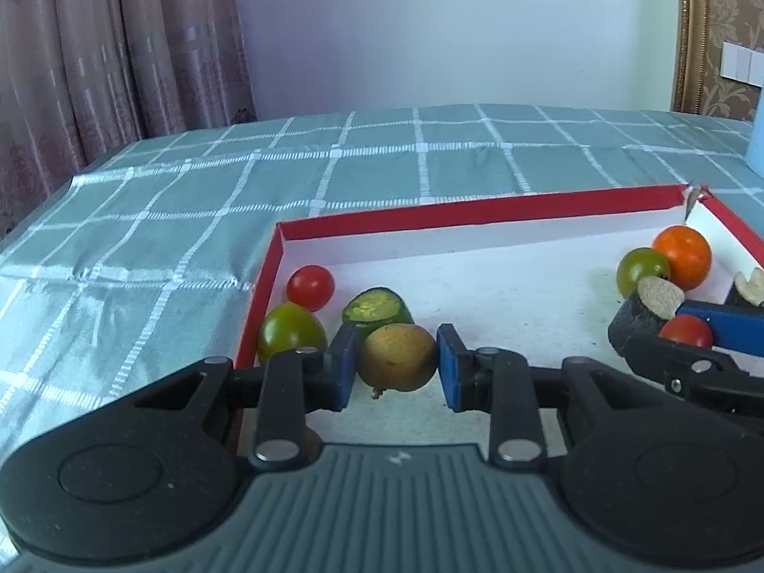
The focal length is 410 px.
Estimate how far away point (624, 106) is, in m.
0.964
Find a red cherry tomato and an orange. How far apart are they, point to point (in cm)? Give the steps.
Red cherry tomato: at (310, 284), depth ≈ 22.6 cm
Orange: at (686, 249), depth ≈ 21.1 cm
Gap in the image plane ≈ 22.8 cm
Depth gap = 22.6 - 21.1 = 1.5 cm
Total distance = √(gap in the image plane² + depth gap²) = √(22.8² + 1.5²) = 22.8 cm
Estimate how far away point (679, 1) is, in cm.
69.4
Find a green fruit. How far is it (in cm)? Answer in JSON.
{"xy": [643, 262], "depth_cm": 20.8}
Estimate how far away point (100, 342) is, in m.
0.211
